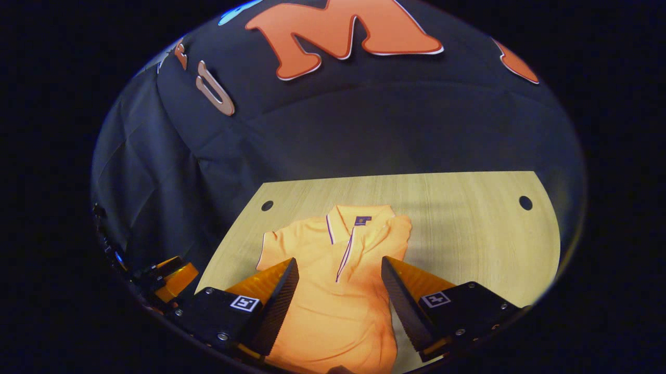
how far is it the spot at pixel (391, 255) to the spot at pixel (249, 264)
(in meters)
~0.368 m

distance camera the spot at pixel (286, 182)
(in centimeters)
~65.7 cm

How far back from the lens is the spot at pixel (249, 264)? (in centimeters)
~38.0 cm

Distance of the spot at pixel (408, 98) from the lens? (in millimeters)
~273 mm

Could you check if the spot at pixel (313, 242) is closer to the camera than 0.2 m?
no

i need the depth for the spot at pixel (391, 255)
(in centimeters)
~29.0 cm

